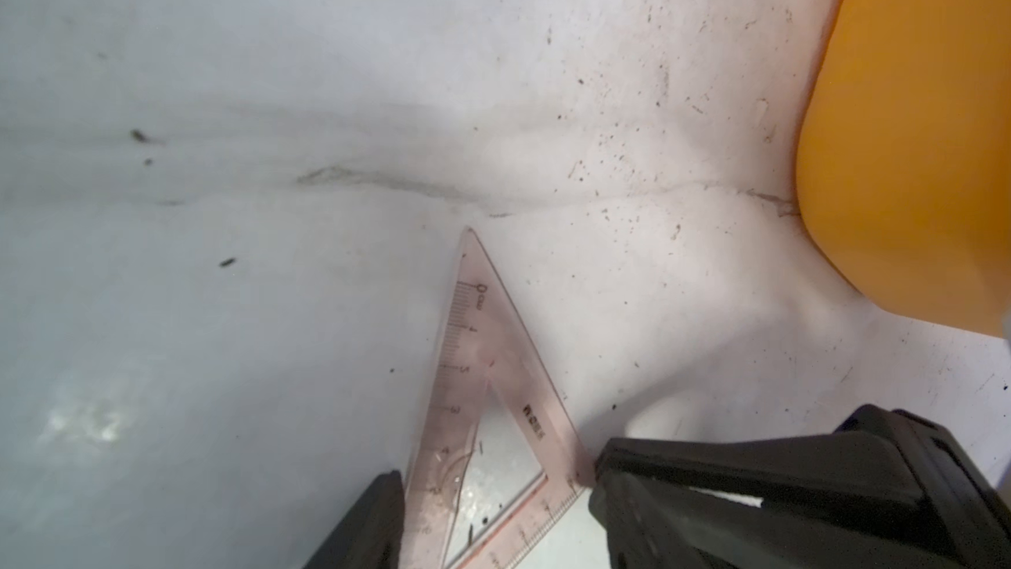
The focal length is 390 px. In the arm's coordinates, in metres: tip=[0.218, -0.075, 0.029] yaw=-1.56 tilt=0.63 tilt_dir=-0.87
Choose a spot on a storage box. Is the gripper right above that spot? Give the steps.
Storage box: pixel (902, 143)
Where the gripper would land: (481, 463)
Error right in the picture ≈ 0.141 m
Error up in the picture ≈ 0.088 m
Picture right, in the arm's axes = (cos(yaw), sin(yaw)) = (cos(-1.56), sin(-1.56)) = (0.011, -1.000)
Picture up, in the arm's axes = (-sin(yaw), cos(yaw)) = (1.000, 0.011)
Move = error right × picture right + error up × picture up = 0.141 × (0.011, -1.000) + 0.088 × (1.000, 0.011) = (0.090, -0.140) m
New position = tip + move = (0.218, -0.075) + (0.090, -0.140) = (0.308, -0.215) m
Length of the move = √(0.090² + (-0.140)²) = 0.166 m
Lined up (within 0.02 m)? 0.166 ≥ 0.02, so no
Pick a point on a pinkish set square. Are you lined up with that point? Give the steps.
Pinkish set square: pixel (504, 379)
Where the gripper would land: (481, 463)
Error right in the picture ≈ 0.007 m
Error up in the picture ≈ 0.022 m
Picture right, in the arm's axes = (cos(yaw), sin(yaw)) = (cos(-1.56), sin(-1.56)) = (0.011, -1.000)
Picture up, in the arm's axes = (-sin(yaw), cos(yaw)) = (1.000, 0.011)
Move = error right × picture right + error up × picture up = 0.007 × (0.011, -1.000) + 0.022 × (1.000, 0.011) = (0.022, -0.007) m
New position = tip + move = (0.218, -0.075) + (0.022, -0.007) = (0.240, -0.082) m
Length of the move = √(0.022² + (-0.007)²) = 0.023 m
Lined up (within 0.02 m)? 0.023 ≥ 0.02, so no
